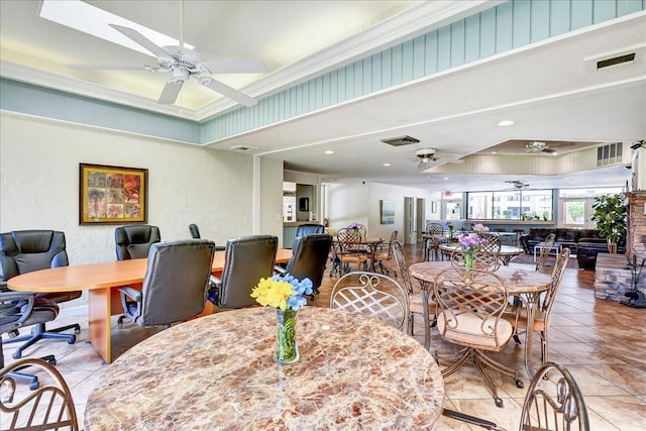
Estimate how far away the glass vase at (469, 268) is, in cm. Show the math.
Edges: (469, 248), (467, 283)
Actual size: about 32.0 cm
Apparent size = sqrt((469 - 467)^2 + (283 - 248)^2) = 35 px
Focal length: about 310 px
Depth = focal length * actual size / apparent size = 310 * 32.0 / 35 = 283.4 cm
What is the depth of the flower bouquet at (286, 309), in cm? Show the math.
Edges: (283, 275), (282, 364)
Actual size: about 32.6 cm
Apparent size = sqrt((283 - 282)^2 + (364 - 275)^2) = 89 px
Depth = focal length * actual size / apparent size = 310 * 32.6 / 89 = 113.6 cm
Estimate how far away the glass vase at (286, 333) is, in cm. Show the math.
Edges: (287, 309), (286, 364)
Actual size: about 20.3 cm
Apparent size = sqrt((287 - 286)^2 + (364 - 309)^2) = 55 px
Depth = focal length * actual size / apparent size = 310 * 20.3 / 55 = 114.4 cm
